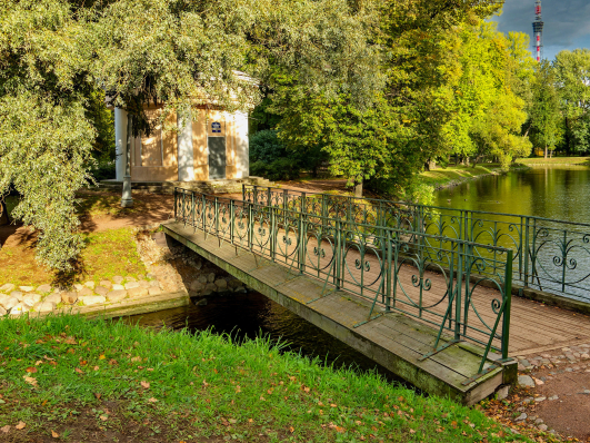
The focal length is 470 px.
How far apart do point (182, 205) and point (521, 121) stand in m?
43.3

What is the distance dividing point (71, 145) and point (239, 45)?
390 cm

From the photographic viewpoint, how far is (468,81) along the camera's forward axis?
33178 mm

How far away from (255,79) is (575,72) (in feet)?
249

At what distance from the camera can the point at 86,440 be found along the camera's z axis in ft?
12.2

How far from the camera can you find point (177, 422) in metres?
4.07

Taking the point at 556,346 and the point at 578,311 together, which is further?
the point at 578,311

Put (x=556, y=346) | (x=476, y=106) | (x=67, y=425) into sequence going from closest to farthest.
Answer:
(x=67, y=425) → (x=556, y=346) → (x=476, y=106)

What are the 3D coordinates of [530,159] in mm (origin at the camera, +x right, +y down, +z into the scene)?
(35007, -9175, 66789)

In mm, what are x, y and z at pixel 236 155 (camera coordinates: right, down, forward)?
(-2717, -3136, 22792)

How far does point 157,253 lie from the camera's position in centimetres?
1387

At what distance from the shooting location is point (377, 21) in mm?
14909

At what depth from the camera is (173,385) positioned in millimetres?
4841

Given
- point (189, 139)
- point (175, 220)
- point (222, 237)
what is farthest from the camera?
point (189, 139)

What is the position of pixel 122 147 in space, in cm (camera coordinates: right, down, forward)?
(-765, -333, 2220)

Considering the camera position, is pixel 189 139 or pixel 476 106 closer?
pixel 189 139

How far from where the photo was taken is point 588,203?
2688 cm

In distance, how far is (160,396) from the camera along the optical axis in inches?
179

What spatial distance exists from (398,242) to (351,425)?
88.3 inches

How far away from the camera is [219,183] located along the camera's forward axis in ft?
71.0

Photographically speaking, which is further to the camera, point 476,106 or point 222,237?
point 476,106

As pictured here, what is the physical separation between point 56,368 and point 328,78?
9.73m

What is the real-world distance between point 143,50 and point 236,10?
1.91m
